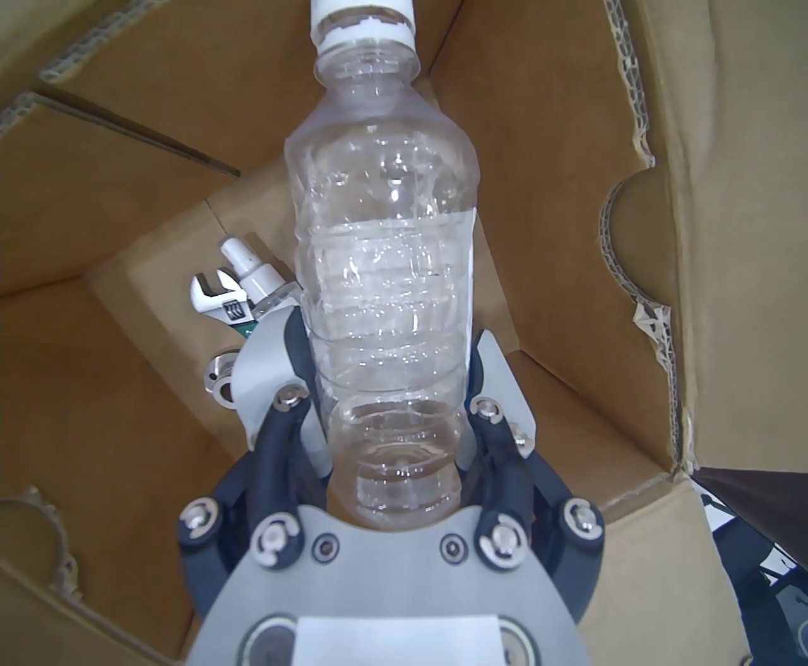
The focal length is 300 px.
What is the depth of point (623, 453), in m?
0.174
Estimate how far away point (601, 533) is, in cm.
6.7
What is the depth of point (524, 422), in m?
0.093
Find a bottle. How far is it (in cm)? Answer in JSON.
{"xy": [382, 174], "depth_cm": 8.4}
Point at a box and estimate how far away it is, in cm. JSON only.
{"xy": [593, 200], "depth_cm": 12.9}
